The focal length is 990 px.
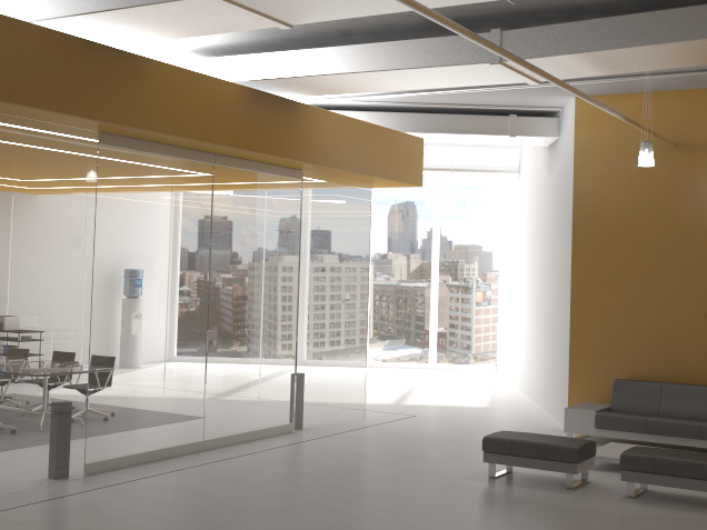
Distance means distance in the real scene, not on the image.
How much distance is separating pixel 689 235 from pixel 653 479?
444 cm

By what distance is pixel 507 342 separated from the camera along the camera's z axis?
19.8 metres

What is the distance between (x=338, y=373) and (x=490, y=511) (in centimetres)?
506

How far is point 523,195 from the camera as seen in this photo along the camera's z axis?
1809cm

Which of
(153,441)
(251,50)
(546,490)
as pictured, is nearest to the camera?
(546,490)

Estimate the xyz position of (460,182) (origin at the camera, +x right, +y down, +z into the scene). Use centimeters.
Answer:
(234, -179, 2134)

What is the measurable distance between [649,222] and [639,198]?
35 centimetres

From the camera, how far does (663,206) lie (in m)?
12.6

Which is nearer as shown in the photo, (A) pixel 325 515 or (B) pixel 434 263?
(A) pixel 325 515

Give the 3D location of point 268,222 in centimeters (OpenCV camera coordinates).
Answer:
(-102, -51, 1188)

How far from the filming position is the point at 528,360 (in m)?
16.9

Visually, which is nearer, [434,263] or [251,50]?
[251,50]

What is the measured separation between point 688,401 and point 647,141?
3.43 m

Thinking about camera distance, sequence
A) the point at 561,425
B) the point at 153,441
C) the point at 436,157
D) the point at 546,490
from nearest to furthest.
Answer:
the point at 546,490 < the point at 153,441 < the point at 561,425 < the point at 436,157

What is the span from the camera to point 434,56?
9.47m

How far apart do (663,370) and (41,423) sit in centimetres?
763

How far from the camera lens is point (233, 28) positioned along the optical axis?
28.2ft

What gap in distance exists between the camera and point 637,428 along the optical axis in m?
11.6

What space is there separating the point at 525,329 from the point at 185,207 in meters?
8.46

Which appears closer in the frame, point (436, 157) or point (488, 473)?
point (488, 473)

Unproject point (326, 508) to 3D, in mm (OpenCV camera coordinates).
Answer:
(-227, 2063, 8437)

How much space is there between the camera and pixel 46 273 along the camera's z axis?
356 inches

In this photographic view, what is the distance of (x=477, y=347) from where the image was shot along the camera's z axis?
21.3 m
